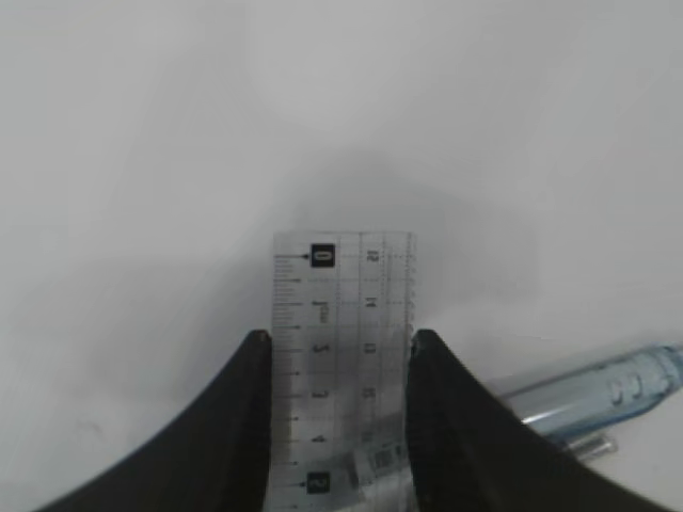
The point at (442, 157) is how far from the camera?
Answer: Around 12.3 centimetres.
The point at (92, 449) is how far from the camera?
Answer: Around 12.9 centimetres.
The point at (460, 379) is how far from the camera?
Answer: Around 9.3 centimetres.
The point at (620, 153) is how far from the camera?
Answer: Around 12.5 centimetres.
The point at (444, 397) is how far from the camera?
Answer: Around 8.7 centimetres.
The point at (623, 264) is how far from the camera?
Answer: Around 13.0 centimetres.
